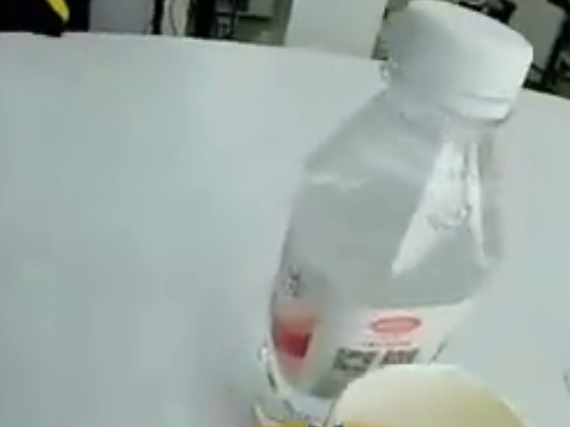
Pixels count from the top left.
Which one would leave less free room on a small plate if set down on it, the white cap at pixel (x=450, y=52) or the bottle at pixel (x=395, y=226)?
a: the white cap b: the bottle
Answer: b
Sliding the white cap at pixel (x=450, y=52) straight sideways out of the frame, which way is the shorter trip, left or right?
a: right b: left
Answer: a
